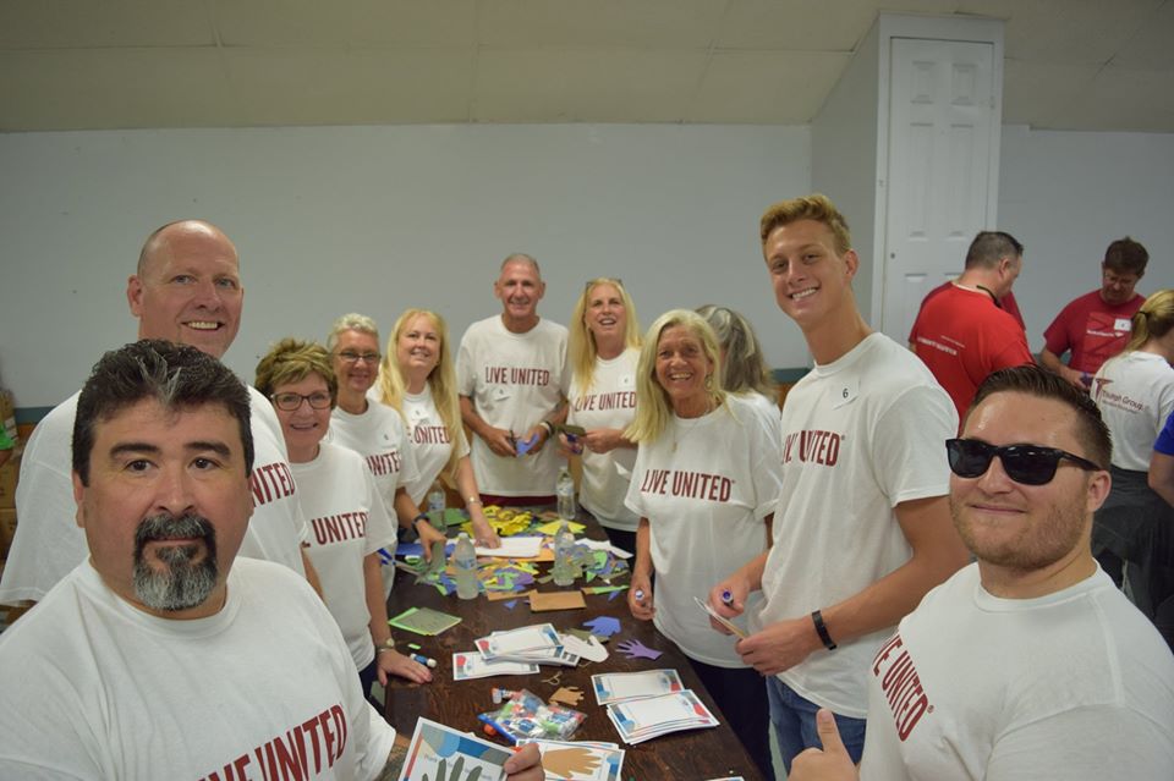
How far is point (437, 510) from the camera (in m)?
3.173
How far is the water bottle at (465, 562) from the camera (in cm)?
238.9
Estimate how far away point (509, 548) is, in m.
2.830
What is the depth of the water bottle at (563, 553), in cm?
252.5
